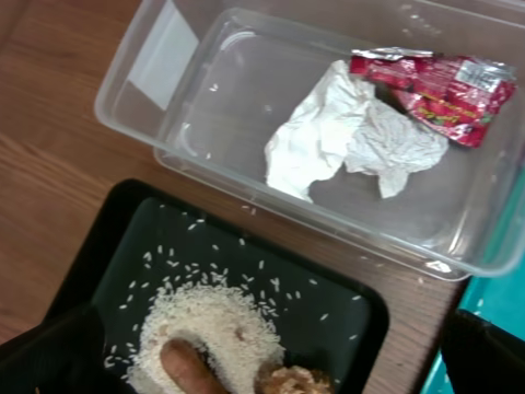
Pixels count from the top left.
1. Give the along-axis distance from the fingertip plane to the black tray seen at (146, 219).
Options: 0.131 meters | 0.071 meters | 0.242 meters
0.242 meters
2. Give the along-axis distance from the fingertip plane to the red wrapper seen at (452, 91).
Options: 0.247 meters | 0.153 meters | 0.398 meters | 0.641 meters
0.247 meters
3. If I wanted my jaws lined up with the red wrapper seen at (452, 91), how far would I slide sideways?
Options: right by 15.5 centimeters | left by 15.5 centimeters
right by 15.5 centimeters
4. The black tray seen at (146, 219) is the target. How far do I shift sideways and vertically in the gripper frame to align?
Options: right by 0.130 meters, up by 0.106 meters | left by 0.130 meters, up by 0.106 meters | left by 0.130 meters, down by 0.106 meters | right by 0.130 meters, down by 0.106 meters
left by 0.130 meters, down by 0.106 meters
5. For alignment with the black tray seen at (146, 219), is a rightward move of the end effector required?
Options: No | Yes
No
